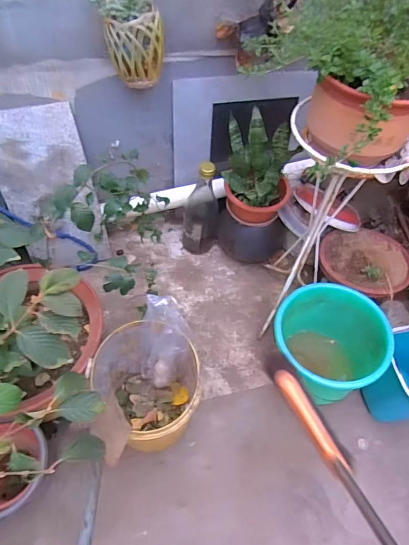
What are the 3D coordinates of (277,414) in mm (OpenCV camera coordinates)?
(232, 450, 1258)

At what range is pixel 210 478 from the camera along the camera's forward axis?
1.171m

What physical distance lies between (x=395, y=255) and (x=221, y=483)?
0.922 meters

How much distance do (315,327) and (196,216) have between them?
1.926ft

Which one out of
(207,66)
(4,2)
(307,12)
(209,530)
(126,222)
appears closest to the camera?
(307,12)

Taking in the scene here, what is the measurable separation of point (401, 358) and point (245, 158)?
80.9 cm

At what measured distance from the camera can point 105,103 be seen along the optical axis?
126.1 cm

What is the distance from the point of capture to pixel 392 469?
115.2 cm

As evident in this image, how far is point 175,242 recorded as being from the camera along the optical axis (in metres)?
1.633

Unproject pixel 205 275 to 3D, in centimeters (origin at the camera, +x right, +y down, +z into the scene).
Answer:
(0.5, 1.3, 154.2)

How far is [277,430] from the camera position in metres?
1.239

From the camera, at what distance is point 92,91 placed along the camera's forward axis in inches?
48.33

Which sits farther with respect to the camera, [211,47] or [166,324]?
[211,47]

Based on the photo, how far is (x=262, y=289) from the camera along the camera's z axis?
151.4 centimetres

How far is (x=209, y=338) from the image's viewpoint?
1414 mm

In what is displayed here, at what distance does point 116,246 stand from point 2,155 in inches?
20.46

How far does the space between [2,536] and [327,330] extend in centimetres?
111.7

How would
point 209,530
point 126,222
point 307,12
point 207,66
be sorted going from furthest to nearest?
1. point 126,222
2. point 207,66
3. point 209,530
4. point 307,12

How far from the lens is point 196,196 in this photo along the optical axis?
141.0 cm

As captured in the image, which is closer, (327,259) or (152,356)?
(152,356)

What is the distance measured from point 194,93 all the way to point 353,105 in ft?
2.311

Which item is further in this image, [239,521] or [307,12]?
[239,521]

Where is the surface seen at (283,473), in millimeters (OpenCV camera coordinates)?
(236, 598, 1184)
